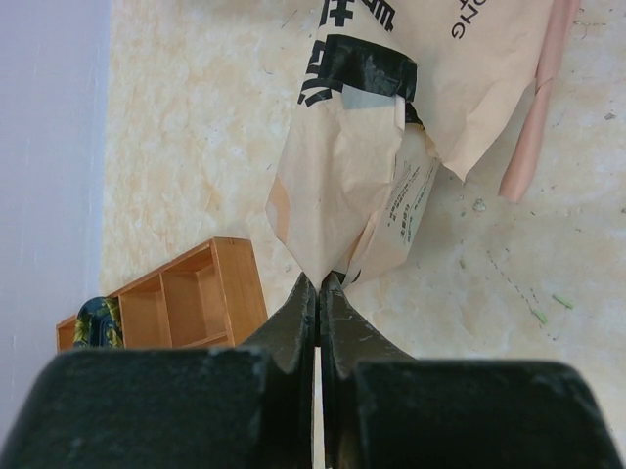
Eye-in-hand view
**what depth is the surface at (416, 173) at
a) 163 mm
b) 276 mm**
a

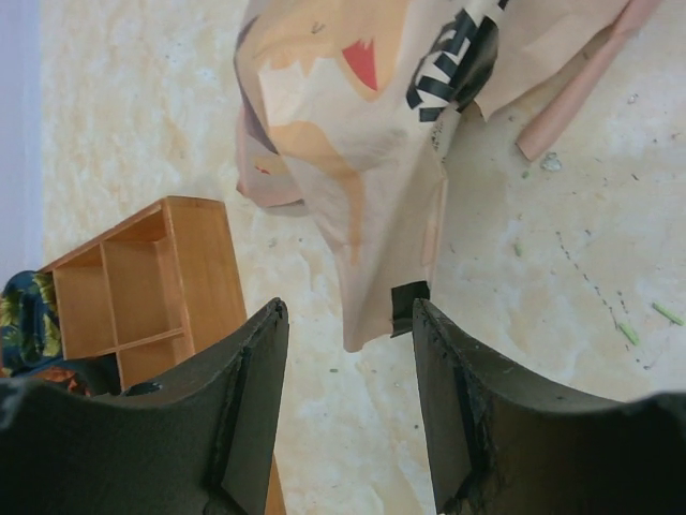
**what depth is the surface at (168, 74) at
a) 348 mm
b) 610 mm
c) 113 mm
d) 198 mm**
a

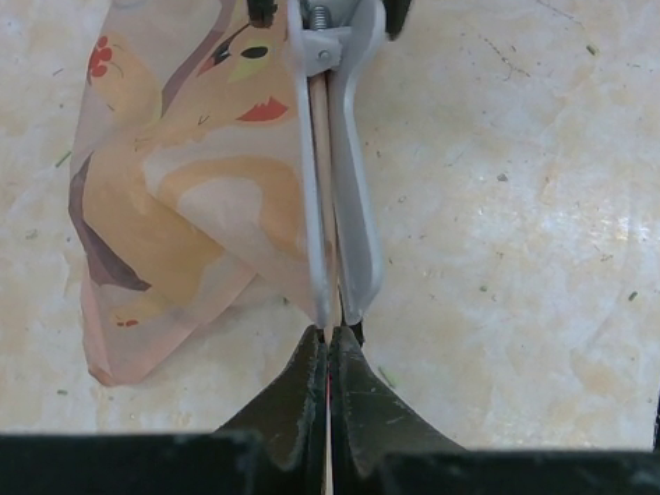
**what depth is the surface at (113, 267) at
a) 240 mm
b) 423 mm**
a

